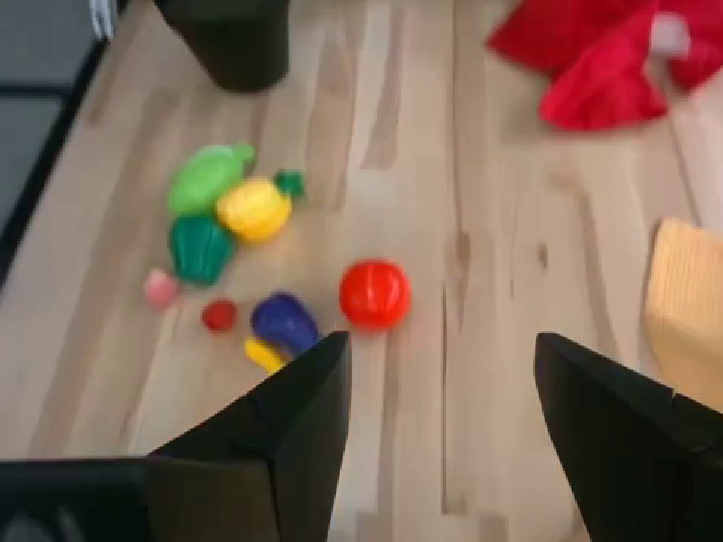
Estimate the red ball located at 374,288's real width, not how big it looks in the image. Side to side, the width of the red ball located at 374,288 is about 0.051 metres.
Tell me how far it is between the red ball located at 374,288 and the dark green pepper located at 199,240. The segment joining the red ball located at 374,288 and the dark green pepper located at 199,240 has a length of 0.139 metres.
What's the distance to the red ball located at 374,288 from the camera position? Relative to the camera, the red ball located at 374,288 sits at a depth of 0.357 metres.
